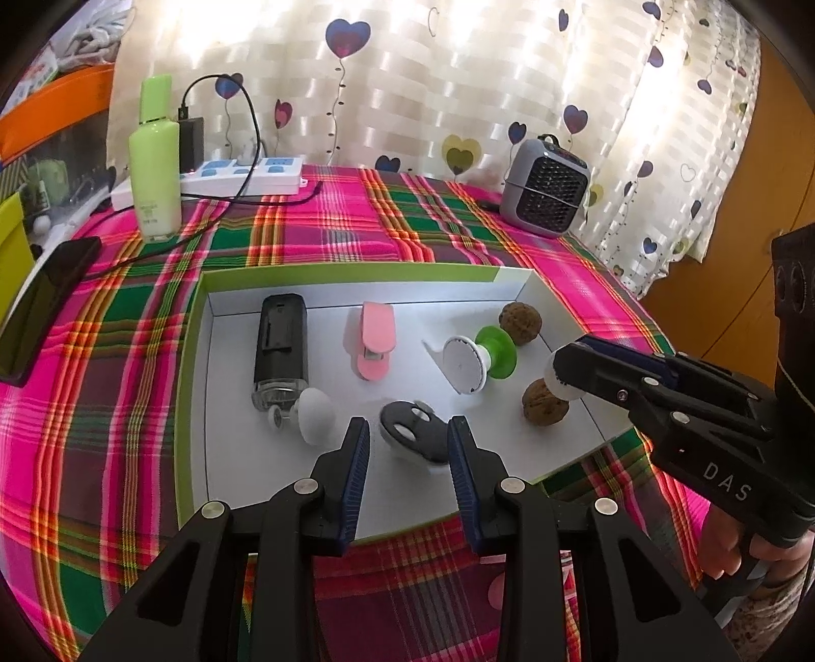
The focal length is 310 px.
Carrying the glossy green bottle at pixel column 162, row 173 to the pink clip at pixel column 377, row 336 means a horizontal move to the right in the frame.
The answer for where the glossy green bottle at pixel column 162, row 173 is vertically in the image relative to the pink clip at pixel column 377, row 336 is up.
